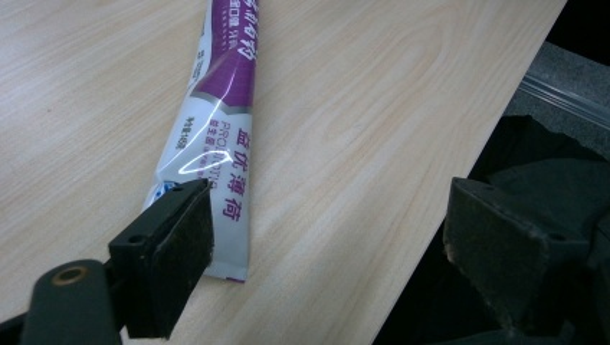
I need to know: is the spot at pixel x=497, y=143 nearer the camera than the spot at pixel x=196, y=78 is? No
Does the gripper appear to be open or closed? The gripper appears to be open, with its two fingers held well apart.
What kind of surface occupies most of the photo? Most of the photo is occupied by a flat, light-coloured surface with a wood-grain pattern.
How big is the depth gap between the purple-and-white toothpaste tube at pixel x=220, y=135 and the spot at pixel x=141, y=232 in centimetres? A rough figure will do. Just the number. 6
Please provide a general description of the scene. A purple-and-white tube printed with Chinese characters lies on a light wood-grain surface. Dark gripper fingers are visible at the lower left and lower right. Beyond the edge of the surface, dark material and a grey area can be seen on the right.
